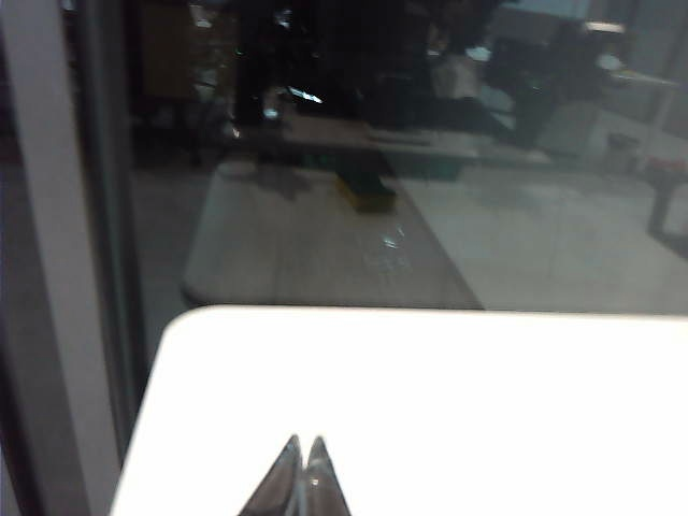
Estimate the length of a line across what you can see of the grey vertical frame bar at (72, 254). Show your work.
True size ≈ 3.6 cm
Opposite edges: (42, 259), (92, 251)
Size in the image = √((92 − 42)² + (259 − 251)²) = 51 px
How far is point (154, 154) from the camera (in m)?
0.40
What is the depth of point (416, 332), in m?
0.48
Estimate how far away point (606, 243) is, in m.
0.51
